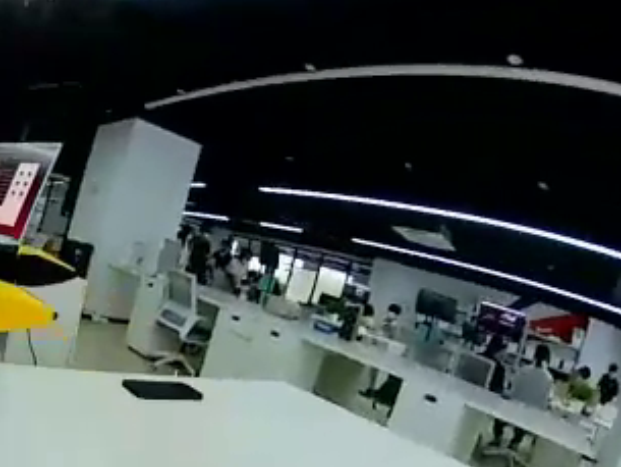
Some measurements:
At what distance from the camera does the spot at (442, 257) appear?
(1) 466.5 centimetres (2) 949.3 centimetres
1

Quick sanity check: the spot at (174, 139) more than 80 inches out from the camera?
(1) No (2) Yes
2

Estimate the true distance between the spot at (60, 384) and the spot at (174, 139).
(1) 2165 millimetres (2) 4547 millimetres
2

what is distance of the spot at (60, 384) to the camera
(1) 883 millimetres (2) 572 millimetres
2

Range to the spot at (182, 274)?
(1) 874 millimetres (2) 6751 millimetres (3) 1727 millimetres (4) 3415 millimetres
4

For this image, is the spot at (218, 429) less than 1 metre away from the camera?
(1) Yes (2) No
1

